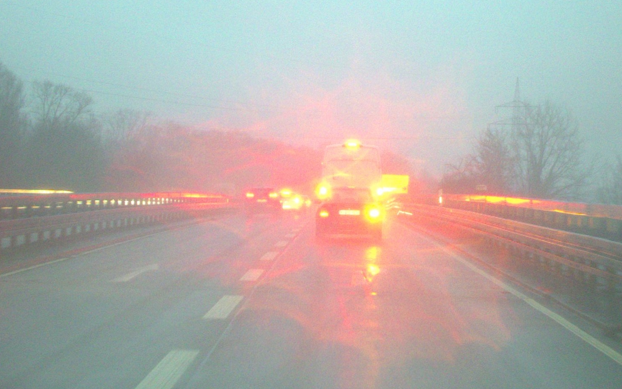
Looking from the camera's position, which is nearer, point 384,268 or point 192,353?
point 192,353

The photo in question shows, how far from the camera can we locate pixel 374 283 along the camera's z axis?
3523cm

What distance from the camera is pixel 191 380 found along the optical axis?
11.1 m

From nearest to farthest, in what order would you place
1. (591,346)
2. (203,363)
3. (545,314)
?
1. (203,363)
2. (591,346)
3. (545,314)

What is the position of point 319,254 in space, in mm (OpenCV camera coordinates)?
(196, 1449, 35376)

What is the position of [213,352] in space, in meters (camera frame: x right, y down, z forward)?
(-0.84, 1.36, 12.58)

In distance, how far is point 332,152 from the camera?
4545 cm

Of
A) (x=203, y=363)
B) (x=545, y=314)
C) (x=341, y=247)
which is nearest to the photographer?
(x=203, y=363)

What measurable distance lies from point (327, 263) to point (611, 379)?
78.0 ft

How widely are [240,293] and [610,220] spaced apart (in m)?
5.43

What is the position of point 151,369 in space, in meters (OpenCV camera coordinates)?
(-1.22, 1.34, 11.18)

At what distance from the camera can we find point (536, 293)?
1945 centimetres

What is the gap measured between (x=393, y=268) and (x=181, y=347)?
23051 mm

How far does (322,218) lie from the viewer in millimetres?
35467

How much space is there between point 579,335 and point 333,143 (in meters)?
30.9

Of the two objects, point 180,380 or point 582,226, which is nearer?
point 180,380

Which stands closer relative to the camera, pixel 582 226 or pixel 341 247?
pixel 582 226

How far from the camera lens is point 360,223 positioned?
3536cm

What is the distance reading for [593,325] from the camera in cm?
1502

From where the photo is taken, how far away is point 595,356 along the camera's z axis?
13.1 meters

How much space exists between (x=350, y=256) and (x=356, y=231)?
63 centimetres

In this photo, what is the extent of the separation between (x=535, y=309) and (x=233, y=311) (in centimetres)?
370

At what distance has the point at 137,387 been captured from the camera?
10.5 metres
